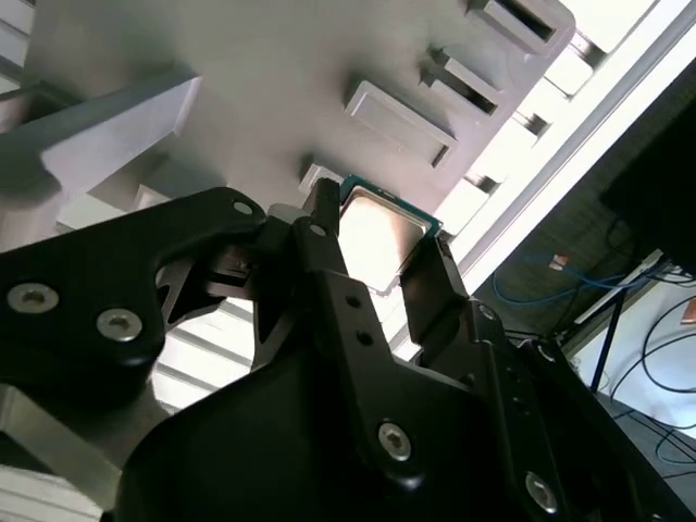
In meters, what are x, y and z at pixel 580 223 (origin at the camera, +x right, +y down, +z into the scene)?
(0.651, -0.098, 1.194)

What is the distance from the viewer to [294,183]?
0.780 ft

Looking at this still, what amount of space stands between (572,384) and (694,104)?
49.67 inches

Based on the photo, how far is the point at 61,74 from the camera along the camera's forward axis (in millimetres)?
210

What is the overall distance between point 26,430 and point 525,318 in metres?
1.47

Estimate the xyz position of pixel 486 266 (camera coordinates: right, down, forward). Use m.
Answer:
(0.088, 0.005, 0.272)

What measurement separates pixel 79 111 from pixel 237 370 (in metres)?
0.23

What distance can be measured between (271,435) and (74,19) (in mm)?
224

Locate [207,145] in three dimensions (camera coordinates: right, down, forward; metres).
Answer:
(-0.074, -0.060, 0.227)

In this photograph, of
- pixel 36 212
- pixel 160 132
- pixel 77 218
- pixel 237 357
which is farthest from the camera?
pixel 237 357

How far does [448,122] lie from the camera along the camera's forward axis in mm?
219

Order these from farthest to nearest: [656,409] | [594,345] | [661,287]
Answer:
[656,409] > [594,345] > [661,287]

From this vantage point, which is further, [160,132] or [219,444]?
[160,132]

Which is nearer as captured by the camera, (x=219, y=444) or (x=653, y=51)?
(x=219, y=444)

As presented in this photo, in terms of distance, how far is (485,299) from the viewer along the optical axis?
1343 mm

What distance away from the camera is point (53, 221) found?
109 mm

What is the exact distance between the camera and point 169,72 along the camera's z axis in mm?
200

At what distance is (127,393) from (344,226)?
94 millimetres

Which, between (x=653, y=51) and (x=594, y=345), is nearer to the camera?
(x=653, y=51)

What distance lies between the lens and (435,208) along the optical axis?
0.806 ft

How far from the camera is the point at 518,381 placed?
0.299ft

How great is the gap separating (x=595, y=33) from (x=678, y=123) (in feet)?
3.63

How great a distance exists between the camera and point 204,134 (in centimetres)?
22.4
